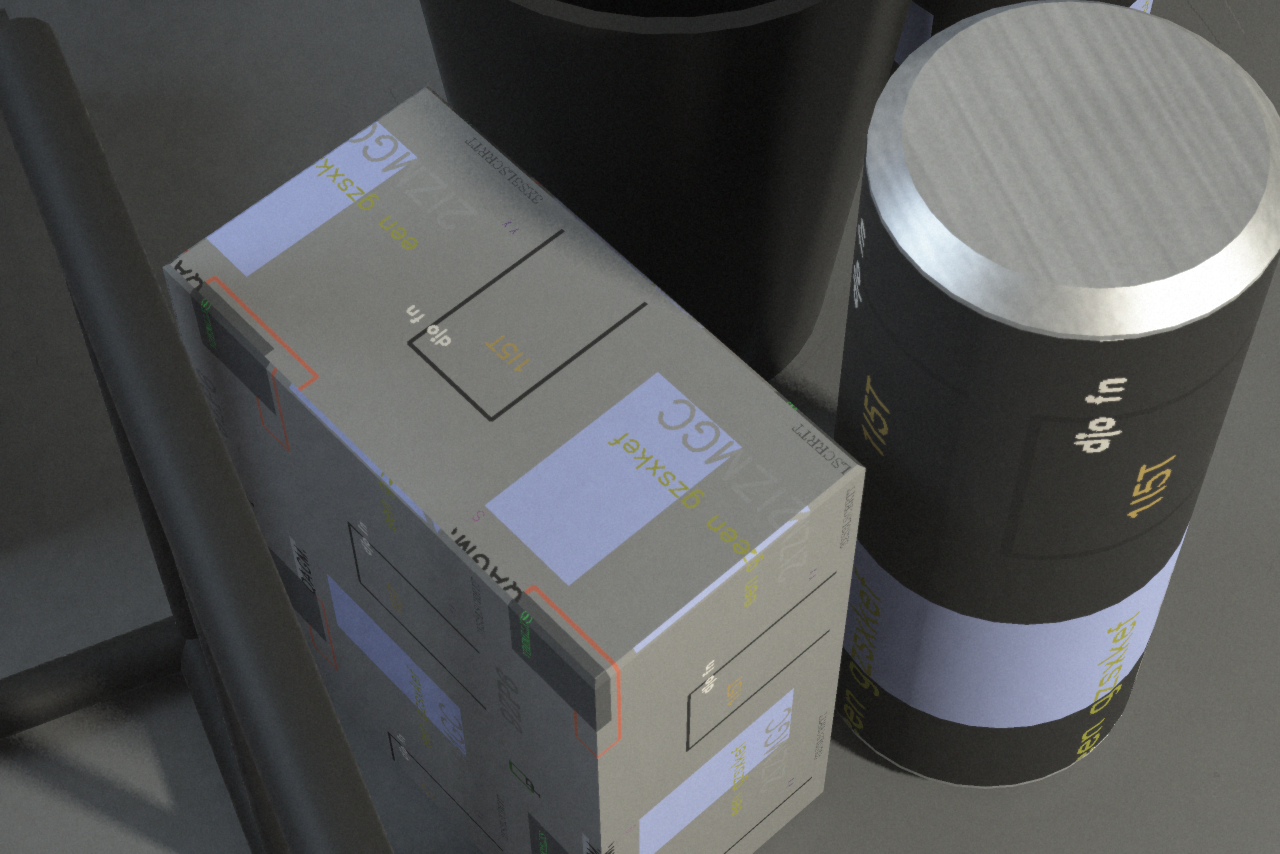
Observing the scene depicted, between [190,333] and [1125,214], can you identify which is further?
[190,333]

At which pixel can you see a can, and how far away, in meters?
[1039,371], 0.316 meters

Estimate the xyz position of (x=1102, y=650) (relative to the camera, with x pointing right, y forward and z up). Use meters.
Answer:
(0.068, 0.382, -0.033)

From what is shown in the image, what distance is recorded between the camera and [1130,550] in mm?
357

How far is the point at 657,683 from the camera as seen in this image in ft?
1.09

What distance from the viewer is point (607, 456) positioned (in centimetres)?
33.6

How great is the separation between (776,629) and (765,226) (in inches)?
3.22

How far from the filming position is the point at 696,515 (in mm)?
331

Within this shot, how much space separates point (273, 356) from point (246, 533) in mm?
82

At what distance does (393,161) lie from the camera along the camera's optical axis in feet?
1.19

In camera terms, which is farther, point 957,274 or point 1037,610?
point 1037,610

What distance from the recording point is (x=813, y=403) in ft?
1.51

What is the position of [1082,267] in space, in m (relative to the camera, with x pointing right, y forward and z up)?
(0.052, 0.309, 0.019)

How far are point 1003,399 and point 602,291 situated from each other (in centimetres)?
5.9

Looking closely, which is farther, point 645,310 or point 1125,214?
point 645,310

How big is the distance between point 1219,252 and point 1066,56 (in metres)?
0.03

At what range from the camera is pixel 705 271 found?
1.361ft

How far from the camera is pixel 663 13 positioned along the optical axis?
45.9 centimetres
